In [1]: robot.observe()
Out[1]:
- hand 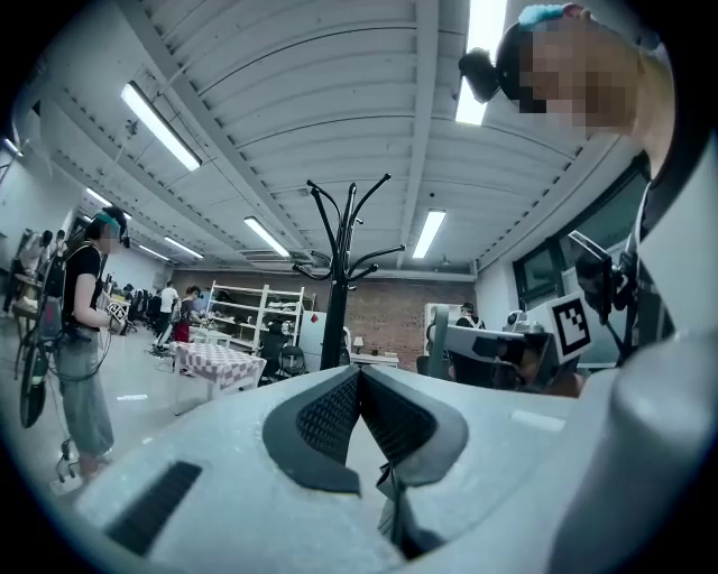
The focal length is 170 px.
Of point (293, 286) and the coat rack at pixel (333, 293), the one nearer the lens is the coat rack at pixel (333, 293).
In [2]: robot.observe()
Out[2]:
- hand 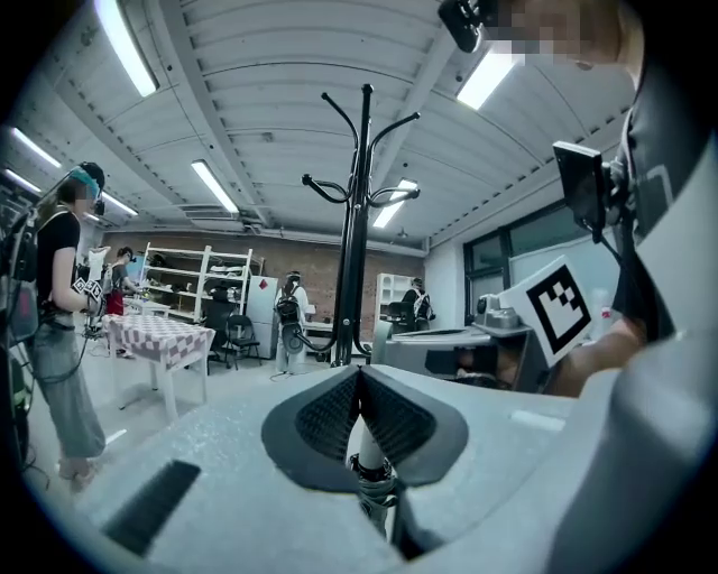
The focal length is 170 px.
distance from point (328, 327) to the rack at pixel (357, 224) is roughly 3.00 m
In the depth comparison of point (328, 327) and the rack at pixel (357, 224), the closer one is the rack at pixel (357, 224).
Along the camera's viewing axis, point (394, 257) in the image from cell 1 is 3.67 m out.
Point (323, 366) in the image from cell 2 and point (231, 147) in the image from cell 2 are 3.65 m apart.
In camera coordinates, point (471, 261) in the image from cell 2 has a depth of 3.16 m.
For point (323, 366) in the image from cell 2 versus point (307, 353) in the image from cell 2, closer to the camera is point (323, 366) in the image from cell 2.
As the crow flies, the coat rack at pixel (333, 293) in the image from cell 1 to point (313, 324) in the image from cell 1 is 3.04 m.
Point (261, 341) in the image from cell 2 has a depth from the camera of 2.72 m.
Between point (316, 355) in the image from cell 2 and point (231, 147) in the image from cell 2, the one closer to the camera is point (231, 147) in the image from cell 2.
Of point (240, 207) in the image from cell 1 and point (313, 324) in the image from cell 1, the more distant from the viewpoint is point (313, 324) in the image from cell 1.
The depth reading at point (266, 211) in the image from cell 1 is 2.21 m.
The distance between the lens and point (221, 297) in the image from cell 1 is 3.92 m.
